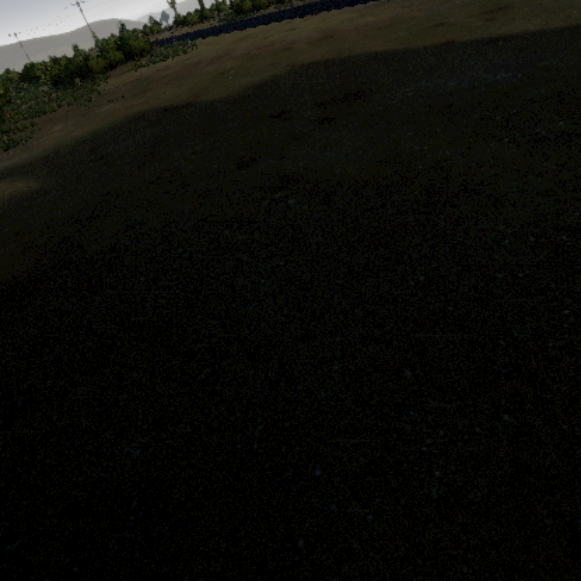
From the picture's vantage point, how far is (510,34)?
971cm

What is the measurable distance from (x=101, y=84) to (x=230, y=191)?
85.9ft

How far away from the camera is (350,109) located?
28.4 ft

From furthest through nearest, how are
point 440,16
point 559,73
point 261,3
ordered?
point 261,3
point 440,16
point 559,73

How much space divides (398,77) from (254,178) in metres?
4.81

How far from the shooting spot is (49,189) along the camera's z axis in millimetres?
10237

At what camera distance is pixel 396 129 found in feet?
22.6

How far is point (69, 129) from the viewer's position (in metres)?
17.4

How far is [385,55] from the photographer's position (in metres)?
11.7

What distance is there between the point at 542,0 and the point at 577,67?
710 cm

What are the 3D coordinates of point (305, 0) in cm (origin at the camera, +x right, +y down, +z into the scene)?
(138, -2652, 3878)

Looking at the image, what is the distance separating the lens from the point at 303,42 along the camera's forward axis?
18.0m

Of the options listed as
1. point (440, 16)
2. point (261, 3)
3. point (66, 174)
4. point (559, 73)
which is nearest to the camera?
point (559, 73)

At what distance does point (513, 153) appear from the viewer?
5.11 meters

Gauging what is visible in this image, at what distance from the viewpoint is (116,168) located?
1018 centimetres

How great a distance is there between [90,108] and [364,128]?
17.8 meters

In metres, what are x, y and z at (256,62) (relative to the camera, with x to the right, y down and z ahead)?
(-1.35, -9.17, 17.35)

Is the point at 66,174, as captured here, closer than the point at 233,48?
Yes

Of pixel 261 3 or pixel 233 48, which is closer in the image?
pixel 233 48

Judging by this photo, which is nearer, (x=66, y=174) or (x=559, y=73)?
(x=559, y=73)

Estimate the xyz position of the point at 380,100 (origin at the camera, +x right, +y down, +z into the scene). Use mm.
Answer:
(1789, -3808, 8553)

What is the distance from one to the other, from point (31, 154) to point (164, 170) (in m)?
8.79

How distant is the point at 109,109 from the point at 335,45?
9659 mm
